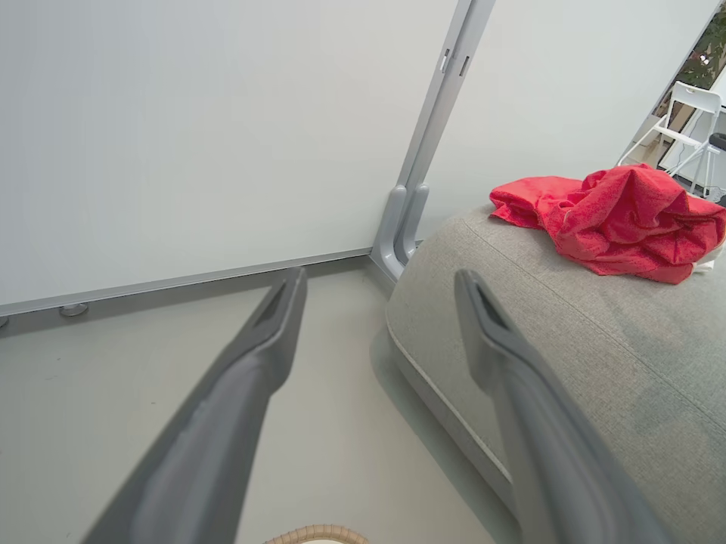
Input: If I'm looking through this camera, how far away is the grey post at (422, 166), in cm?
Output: 76.4 cm.
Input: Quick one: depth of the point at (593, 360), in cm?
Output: 36.5 cm.
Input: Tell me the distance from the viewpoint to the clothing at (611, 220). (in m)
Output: 0.393 m.
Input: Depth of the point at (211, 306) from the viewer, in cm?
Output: 67.8 cm.
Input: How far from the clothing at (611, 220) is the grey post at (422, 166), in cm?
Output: 43.3 cm.
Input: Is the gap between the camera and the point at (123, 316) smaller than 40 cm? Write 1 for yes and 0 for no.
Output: 0
